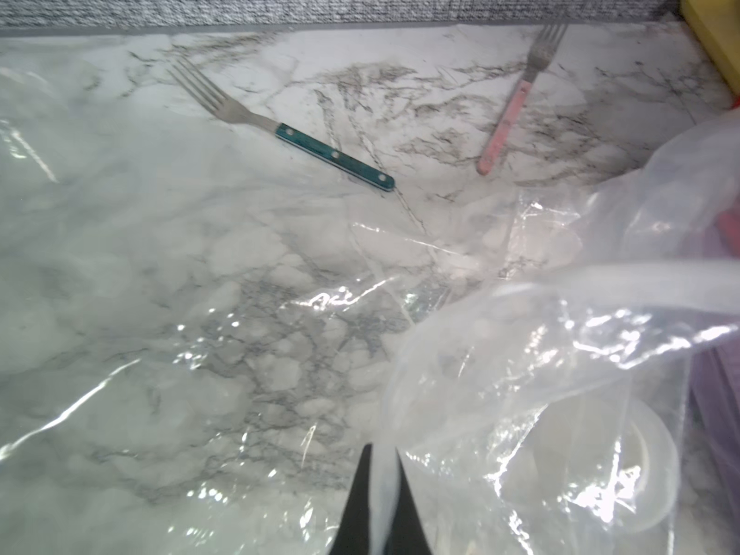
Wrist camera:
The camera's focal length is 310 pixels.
Please determine how far apart the spot at pixel (565, 129) and the spot at pixel (580, 115) are. [mm]
26 millimeters.
Estimate depth: the spot at pixel (313, 154). [mm]
270 millimeters.
dist the spot at pixel (561, 42) to the spot at pixel (546, 98) in mm?
90 millimeters.
